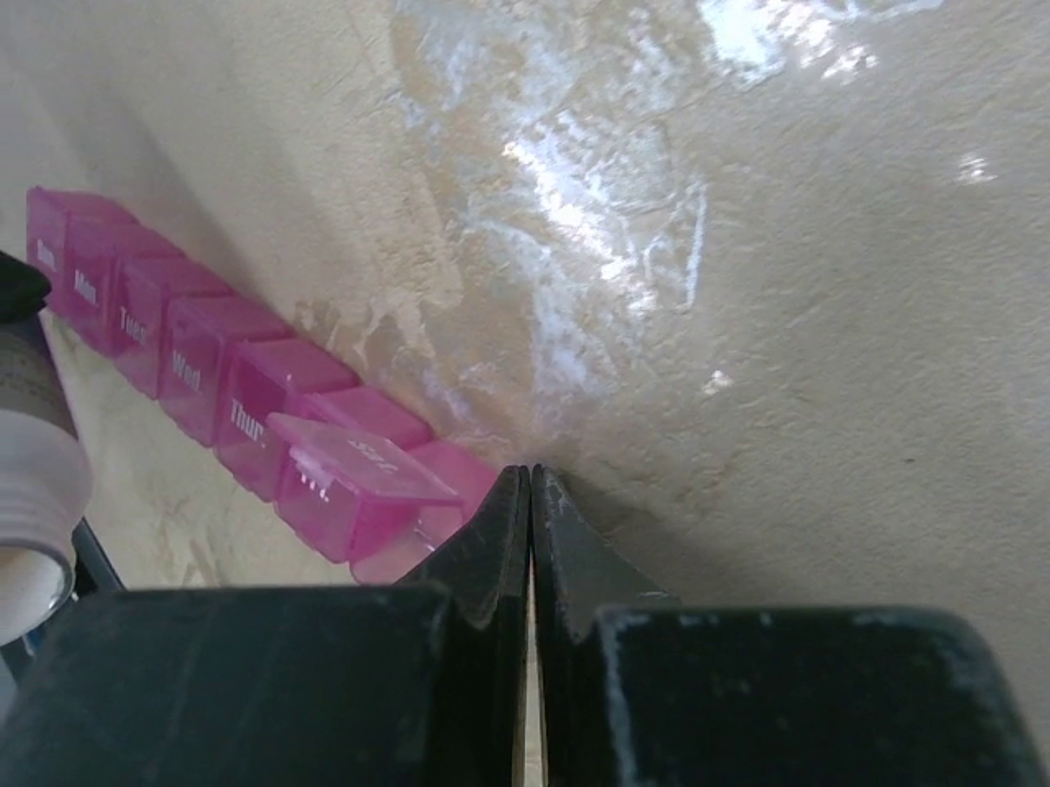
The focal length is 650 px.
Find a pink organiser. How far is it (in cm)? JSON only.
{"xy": [205, 327], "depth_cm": 17.2}
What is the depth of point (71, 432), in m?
0.132
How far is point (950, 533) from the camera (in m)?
0.110
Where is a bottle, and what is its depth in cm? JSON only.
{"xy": [45, 474], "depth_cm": 12.0}
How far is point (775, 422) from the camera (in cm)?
12.2
